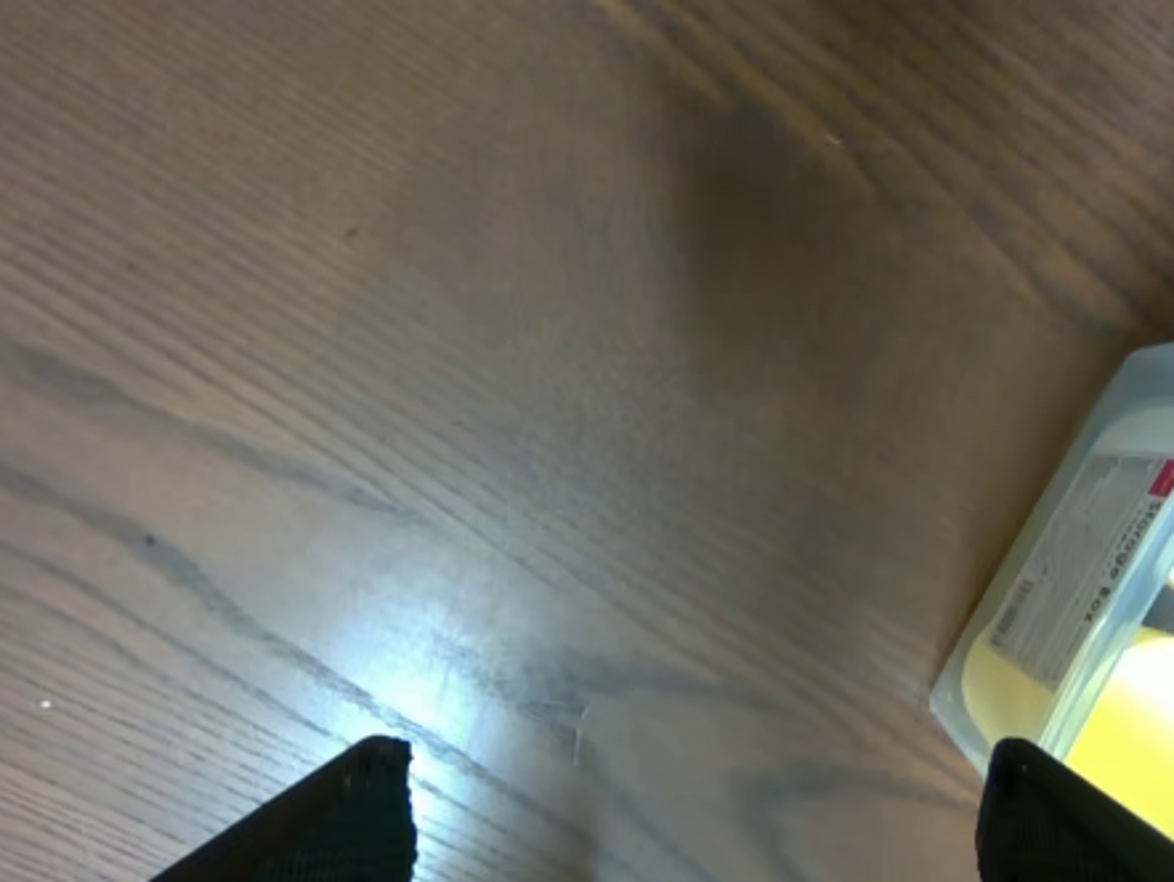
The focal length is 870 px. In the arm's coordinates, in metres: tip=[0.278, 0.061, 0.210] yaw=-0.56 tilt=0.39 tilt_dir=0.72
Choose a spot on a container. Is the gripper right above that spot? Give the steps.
Container: pixel (1082, 580)
Spot straight below the gripper: (609, 522)
Gap right in the image: about 0.143 m
Gap up in the image: about -0.011 m
Image right, in the arm's axes = (cos(yaw), sin(yaw)) = (cos(-0.56), sin(-0.56)) = (0.847, -0.531)
Image up, in the arm's axes = (-sin(yaw), cos(yaw)) = (0.531, 0.847)
Move = gap right * image right + gap up * image up = 0.143 * (0.847, -0.531) + (-0.011) * (0.531, 0.847) = (0.115, -0.085) m
Target = tip + move = (0.278, 0.061) + (0.115, -0.085) = (0.393, -0.024) m
Distance to move = sqrt(0.115^2 + (-0.085)^2) = 0.143 m
Lined up (within 0.02 m)? 0.143 >= 0.02, so no
